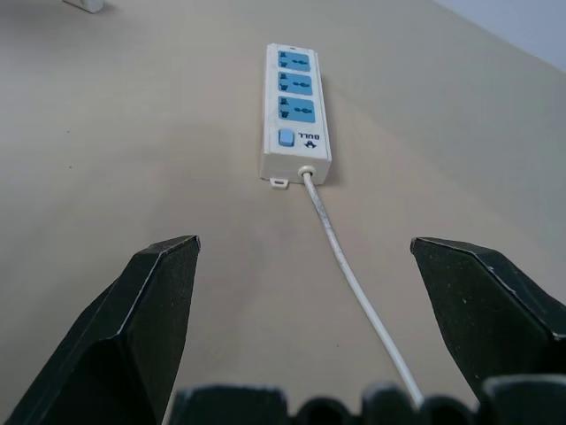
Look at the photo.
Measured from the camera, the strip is 320 mm away.
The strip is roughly 60 mm across.
